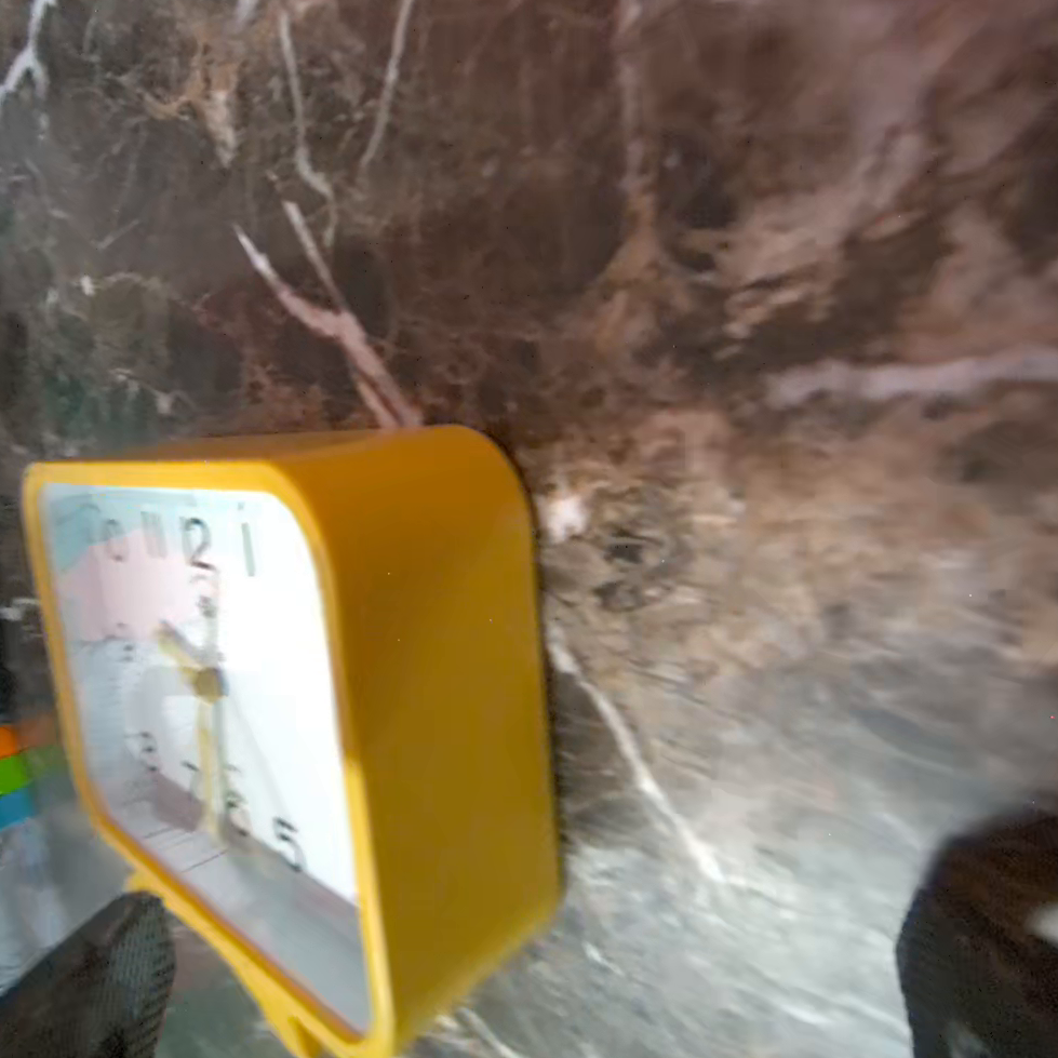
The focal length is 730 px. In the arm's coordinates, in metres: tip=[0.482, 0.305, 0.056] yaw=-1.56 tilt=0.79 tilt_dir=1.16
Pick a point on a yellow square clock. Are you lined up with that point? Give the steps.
Yellow square clock: pixel (203, 671)
Where the gripper would land if lowered straight down: (678, 812)
Gap right in the picture ≈ -0.102 m
Gap up in the picture ≈ 0.005 m
Picture right, in the arm's axes = (cos(yaw), sin(yaw)) = (cos(-1.56), sin(-1.56)) = (0.011, -1.000)
Picture up, in the arm's axes = (-sin(yaw), cos(yaw)) = (1.000, 0.011)
Move = gap right × picture right + gap up × picture up = -0.102 × (0.011, -1.000) + 0.005 × (1.000, 0.011) = (0.004, 0.102) m
Goal = tip + move = (0.482, 0.305) + (0.004, 0.102) = (0.486, 0.407) m
Distance to move = √(0.004² + 0.102²) = 0.102 m
Lined up (within 0.02 m)? 0.102 ≥ 0.02, so no
